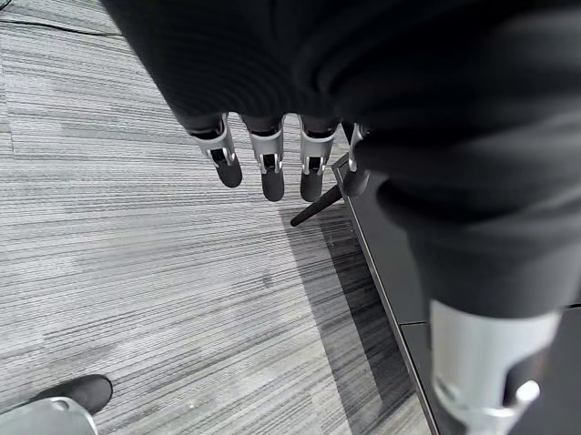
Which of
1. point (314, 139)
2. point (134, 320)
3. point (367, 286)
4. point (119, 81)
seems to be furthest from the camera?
point (367, 286)

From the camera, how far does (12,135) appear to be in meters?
0.531

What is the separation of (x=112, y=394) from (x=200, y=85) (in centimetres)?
58.7

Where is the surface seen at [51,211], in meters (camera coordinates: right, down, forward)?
(-0.428, -0.010, 0.518)

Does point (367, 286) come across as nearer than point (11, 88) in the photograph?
No

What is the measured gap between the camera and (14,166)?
1.685ft

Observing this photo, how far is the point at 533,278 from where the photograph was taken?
0.053 m

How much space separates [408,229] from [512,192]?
2.0 centimetres

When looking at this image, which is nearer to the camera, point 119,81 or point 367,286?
point 119,81

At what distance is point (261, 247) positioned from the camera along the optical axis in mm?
716

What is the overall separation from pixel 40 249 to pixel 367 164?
61.8cm

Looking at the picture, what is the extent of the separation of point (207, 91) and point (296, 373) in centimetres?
69.8

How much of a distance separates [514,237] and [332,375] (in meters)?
0.768

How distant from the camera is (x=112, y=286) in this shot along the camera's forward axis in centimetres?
52.4

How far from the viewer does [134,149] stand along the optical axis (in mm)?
634

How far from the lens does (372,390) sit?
2.467 ft

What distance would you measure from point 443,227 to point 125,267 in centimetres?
60.7

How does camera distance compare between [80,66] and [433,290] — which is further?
[80,66]

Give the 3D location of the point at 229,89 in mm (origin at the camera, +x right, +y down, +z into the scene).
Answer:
(-16, -34, 77)

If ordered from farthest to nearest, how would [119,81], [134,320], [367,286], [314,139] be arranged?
[367,286] > [119,81] > [134,320] > [314,139]

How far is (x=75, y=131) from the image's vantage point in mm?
586

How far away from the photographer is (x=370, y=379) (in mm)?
762

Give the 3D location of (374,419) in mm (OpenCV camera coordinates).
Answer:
(227, 546, 725)
